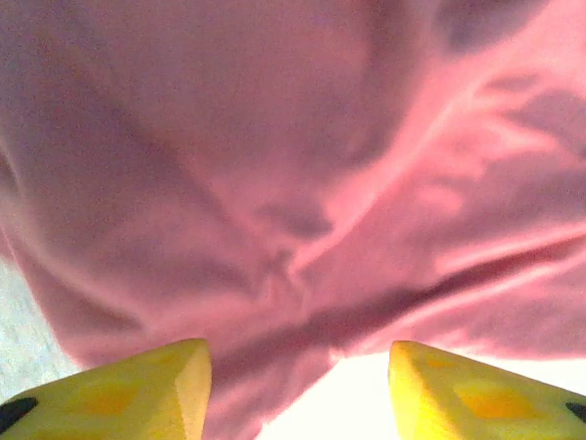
The camera sees the spot at pixel column 170, row 241 at a depth of 16.6 centimetres.
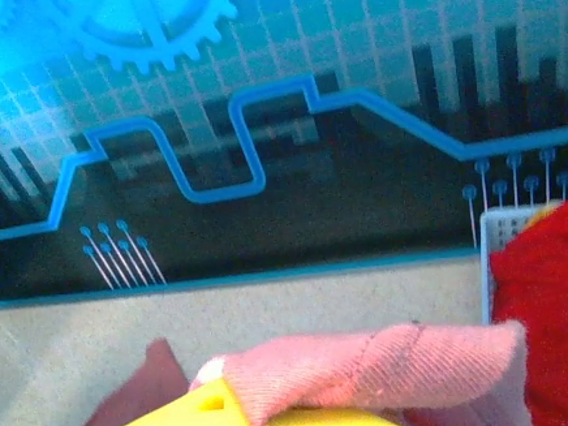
The camera sees the spot at pixel column 412, row 85 at a depth of 60.1 centimetres.
